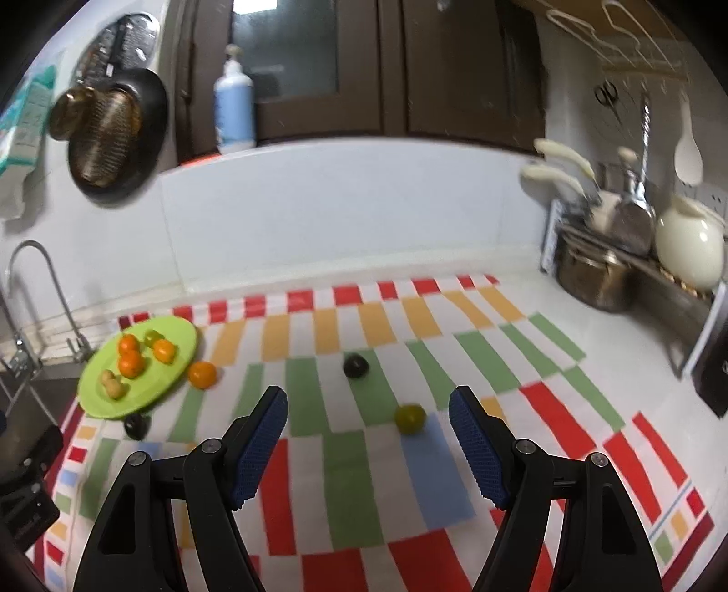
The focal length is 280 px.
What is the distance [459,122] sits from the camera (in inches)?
16.45

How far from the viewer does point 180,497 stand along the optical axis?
0.056 metres

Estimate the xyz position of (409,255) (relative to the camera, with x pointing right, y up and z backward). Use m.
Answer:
(0.069, 0.097, -0.463)

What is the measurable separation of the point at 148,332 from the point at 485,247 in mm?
600

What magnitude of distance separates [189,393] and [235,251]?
226 millimetres

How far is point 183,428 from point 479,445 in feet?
0.916

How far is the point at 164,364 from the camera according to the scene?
11.70 inches

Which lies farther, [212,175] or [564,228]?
[564,228]

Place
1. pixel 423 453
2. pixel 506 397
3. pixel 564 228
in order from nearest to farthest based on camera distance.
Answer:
pixel 423 453 < pixel 506 397 < pixel 564 228

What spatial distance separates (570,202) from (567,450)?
1.656 ft

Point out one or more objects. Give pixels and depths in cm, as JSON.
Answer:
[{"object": "loose orange", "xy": [202, 374], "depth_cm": 26.6}, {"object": "metal pot", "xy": [591, 278], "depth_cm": 38.7}, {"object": "striped cloth", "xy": [346, 478], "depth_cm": 19.5}, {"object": "green plate", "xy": [182, 332], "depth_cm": 34.3}, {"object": "loose green fruit", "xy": [411, 419], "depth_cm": 22.3}]

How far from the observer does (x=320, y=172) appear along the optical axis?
1.202ft

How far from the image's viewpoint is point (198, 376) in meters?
0.264

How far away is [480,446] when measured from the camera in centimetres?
7.8

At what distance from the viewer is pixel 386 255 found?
457 millimetres

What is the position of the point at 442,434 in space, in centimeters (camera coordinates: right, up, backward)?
(6.6, -10.8, -22.8)

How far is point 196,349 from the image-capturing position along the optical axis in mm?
336

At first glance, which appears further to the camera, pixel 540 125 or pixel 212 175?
pixel 540 125
